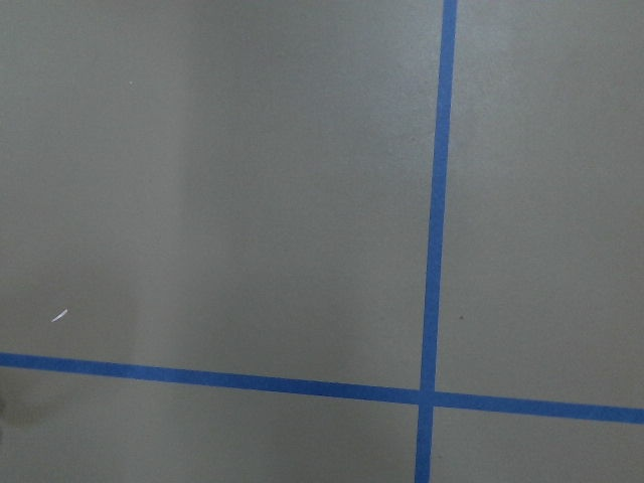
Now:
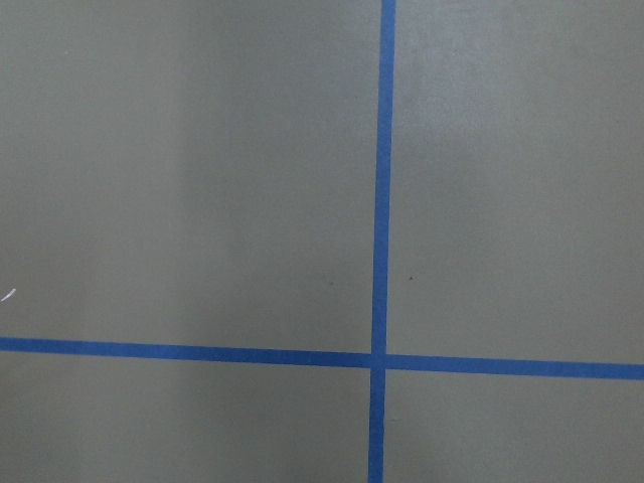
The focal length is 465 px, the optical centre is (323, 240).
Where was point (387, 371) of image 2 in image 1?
[435, 409]
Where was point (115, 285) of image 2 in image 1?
[167, 310]
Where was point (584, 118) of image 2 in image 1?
[632, 171]
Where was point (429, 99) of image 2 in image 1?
[484, 145]
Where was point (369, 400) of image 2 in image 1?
[416, 437]
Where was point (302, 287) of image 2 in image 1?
[353, 321]
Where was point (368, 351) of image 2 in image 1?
[417, 388]
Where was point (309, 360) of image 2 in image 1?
[357, 394]
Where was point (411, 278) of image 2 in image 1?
[461, 317]
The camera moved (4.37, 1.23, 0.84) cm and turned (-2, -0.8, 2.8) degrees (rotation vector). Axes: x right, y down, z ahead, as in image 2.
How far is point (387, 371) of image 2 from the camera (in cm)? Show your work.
In image 1: (435, 409)
Lens distortion: small
With the camera's turn undone = (435, 409) rotated by (2, 0.8, -2.8) degrees = (448, 386)
Shift in x = 448 - 387 = 61 px
Pixels from centre = 448 - 323 = 125 px
Depth = (focal length · move right - pixels from centre · move ahead) / shift = (465 · 4.37 - 125 · 0.84) / 61 = (2032.05 - 105) / 61 = 1927.05 / 61 = 31.6 cm
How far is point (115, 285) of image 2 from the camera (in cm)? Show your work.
In image 1: (167, 310)
Lens distortion: small
With the camera's turn undone = (167, 310) rotated by (2, 0.8, -2.8) degrees = (178, 301)
Shift in x = 178 - 115 = 63 px
Pixels from centre = 178 - 323 = -145 px
Depth = (focal length · move right - pixels from centre · move ahead) / shift = (465 · 4.37 - (-145) · 0.84) / 63 = (2032.05 - (-121.8)) / 63 = 2153.85 / 63 = 34.2 cm
